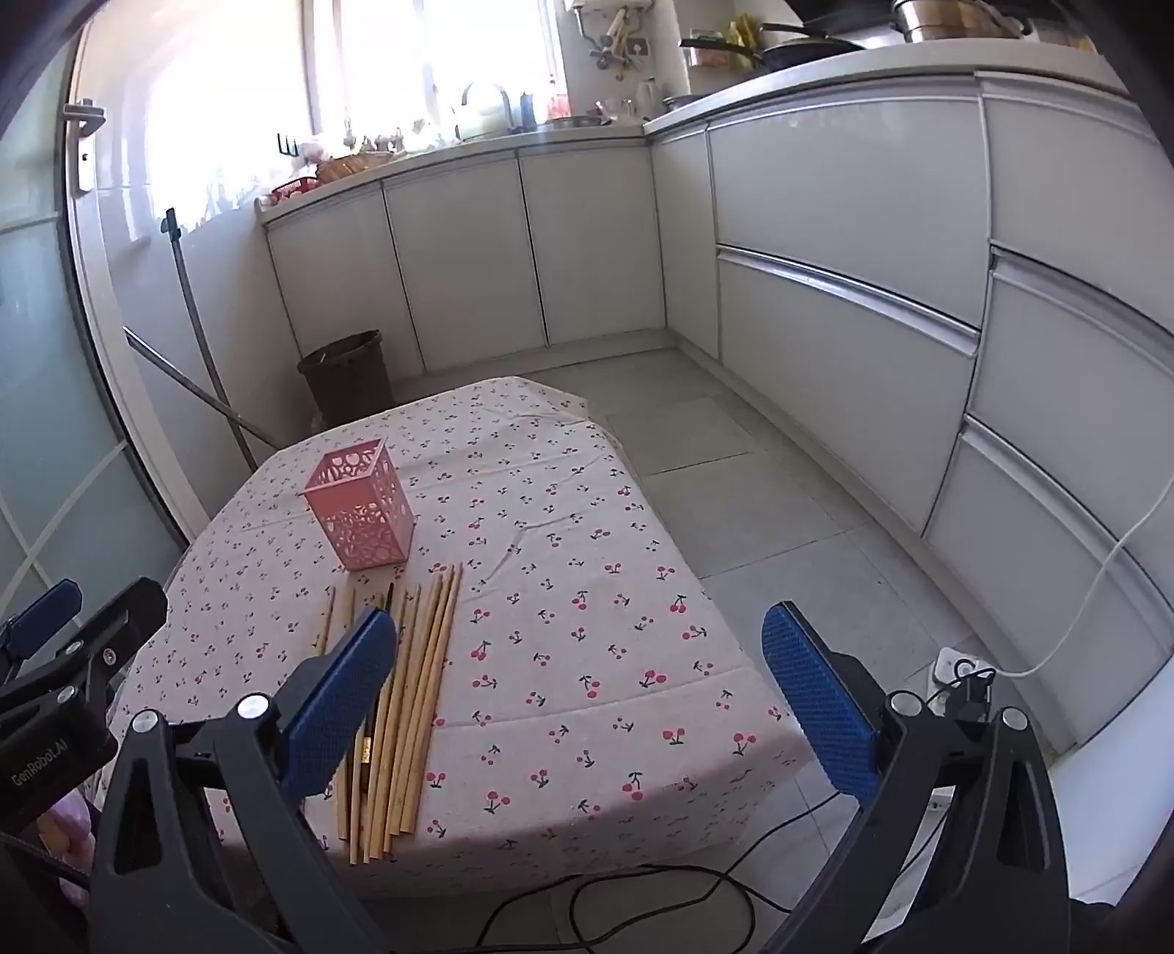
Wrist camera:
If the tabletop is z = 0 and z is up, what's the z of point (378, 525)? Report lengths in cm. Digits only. 4.7
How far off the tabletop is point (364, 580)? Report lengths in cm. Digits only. 0.0
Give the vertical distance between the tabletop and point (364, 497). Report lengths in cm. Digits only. 7.8
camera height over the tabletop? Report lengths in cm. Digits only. 27.2
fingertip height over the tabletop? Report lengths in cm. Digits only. 16.7
